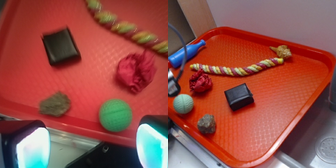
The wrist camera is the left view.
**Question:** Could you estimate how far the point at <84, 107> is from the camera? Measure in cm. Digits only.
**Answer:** 16.7

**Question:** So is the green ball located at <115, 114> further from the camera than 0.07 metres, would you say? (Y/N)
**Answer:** Y

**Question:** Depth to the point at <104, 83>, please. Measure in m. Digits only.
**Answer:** 0.167

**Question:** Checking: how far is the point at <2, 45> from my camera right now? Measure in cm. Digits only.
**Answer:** 18.4

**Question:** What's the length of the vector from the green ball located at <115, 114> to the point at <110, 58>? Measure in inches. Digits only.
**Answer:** 3.2

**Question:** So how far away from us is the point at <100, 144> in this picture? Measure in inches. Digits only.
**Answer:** 6.3

